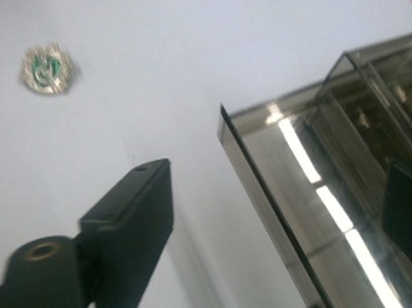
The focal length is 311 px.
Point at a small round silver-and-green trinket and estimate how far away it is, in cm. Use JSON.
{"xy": [46, 67], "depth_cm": 23.0}
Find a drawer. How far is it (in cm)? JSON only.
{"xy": [342, 222], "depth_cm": 23.0}
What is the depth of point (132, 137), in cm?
23.4
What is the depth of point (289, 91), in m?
0.280
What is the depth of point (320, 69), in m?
0.300
